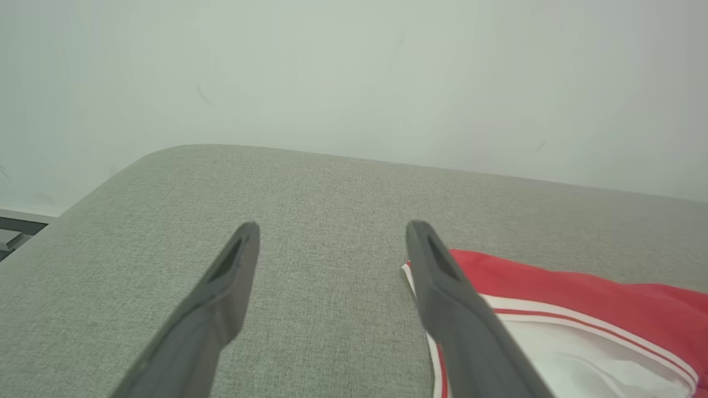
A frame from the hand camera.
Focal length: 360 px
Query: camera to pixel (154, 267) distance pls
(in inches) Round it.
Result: around 10 inches
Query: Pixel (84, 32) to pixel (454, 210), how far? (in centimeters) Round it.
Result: around 64 centimeters
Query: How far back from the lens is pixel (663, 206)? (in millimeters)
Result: around 445 millimeters
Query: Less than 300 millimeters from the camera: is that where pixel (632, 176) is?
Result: no
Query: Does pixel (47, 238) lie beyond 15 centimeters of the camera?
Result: yes
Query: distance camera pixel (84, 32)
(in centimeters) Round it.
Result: around 56 centimeters
